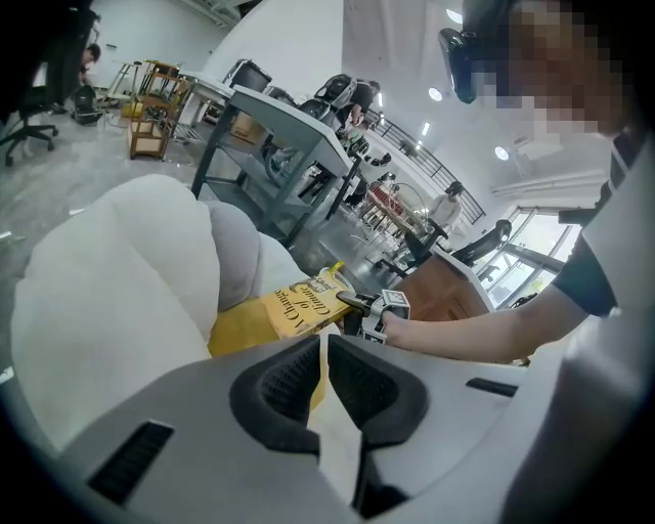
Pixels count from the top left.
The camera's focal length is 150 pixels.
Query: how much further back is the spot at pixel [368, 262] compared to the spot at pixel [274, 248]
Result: around 0.801 metres
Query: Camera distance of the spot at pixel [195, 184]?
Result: around 0.785 metres
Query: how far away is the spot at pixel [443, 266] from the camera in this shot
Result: around 0.578 metres
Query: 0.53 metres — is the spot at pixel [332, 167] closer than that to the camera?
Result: no
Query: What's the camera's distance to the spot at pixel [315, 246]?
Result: around 1.031 metres
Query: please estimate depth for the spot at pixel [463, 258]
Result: around 1.054 metres
